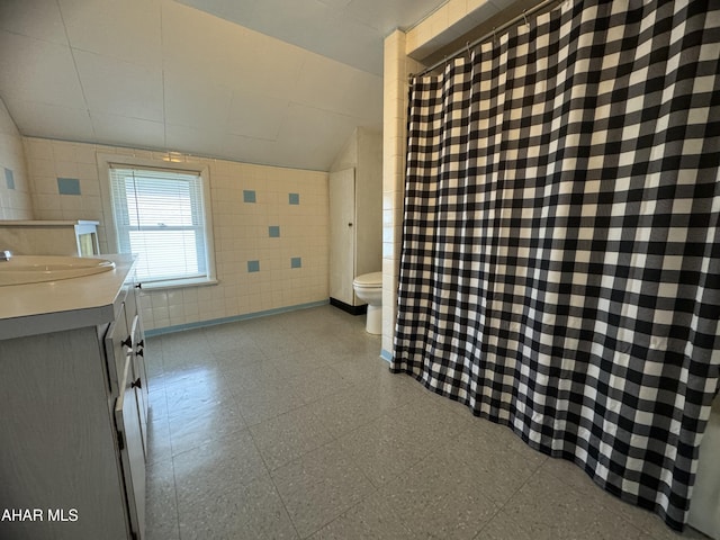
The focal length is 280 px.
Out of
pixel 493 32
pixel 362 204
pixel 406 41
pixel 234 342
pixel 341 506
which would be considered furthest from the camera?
pixel 362 204

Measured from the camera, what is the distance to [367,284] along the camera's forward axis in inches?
91.1

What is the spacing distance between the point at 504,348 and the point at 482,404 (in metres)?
0.34

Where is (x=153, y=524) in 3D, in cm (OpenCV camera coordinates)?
(-69, 86, 93)

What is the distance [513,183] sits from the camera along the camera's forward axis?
1.28 metres

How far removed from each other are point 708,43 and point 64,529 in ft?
6.89

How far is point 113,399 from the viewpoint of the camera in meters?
0.67

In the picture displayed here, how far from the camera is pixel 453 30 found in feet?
4.90

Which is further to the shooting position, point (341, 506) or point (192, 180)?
point (192, 180)

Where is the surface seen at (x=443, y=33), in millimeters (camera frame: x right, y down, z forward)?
(455, -1284, 1508)

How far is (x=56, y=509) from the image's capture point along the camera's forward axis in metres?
0.62

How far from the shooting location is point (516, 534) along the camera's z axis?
3.01 feet

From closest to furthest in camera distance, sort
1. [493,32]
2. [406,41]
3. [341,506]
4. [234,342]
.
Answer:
[341,506] → [493,32] → [406,41] → [234,342]

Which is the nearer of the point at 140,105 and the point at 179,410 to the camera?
the point at 179,410

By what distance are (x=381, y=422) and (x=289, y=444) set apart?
46 centimetres

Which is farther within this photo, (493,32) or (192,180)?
(192,180)

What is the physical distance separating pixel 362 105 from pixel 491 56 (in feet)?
4.58

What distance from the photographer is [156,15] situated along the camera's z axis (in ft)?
5.18

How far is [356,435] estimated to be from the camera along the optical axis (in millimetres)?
1330

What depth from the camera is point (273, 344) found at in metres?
2.31

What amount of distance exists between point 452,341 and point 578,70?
4.31 feet

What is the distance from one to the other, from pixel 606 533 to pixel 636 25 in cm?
172

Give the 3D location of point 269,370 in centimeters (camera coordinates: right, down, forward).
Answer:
(-62, 69, 191)
